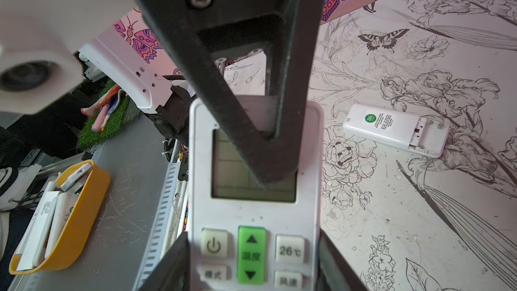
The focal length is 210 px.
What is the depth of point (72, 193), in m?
0.512
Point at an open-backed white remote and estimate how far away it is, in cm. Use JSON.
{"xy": [253, 229], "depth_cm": 8.3}
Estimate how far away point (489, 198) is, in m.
0.237
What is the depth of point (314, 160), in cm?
8.1
